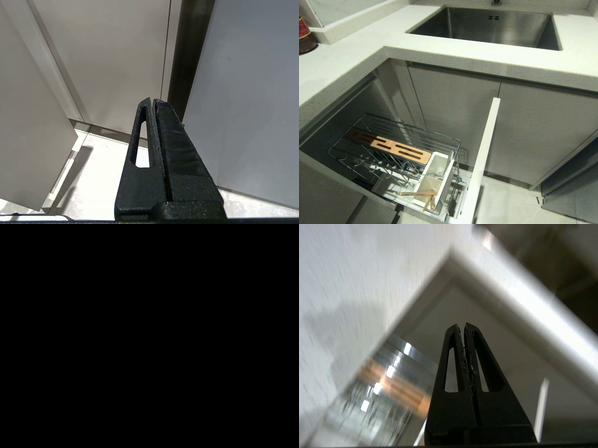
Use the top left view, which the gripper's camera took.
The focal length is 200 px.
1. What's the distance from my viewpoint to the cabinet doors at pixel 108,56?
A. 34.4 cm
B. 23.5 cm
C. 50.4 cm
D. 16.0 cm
C
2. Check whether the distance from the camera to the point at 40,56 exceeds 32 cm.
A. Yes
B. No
A
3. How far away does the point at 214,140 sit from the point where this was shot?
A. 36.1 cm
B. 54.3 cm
B
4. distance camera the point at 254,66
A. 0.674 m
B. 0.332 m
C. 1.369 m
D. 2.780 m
B
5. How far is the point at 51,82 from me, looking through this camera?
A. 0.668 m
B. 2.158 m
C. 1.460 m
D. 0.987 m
A
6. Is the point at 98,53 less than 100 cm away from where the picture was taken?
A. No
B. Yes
B
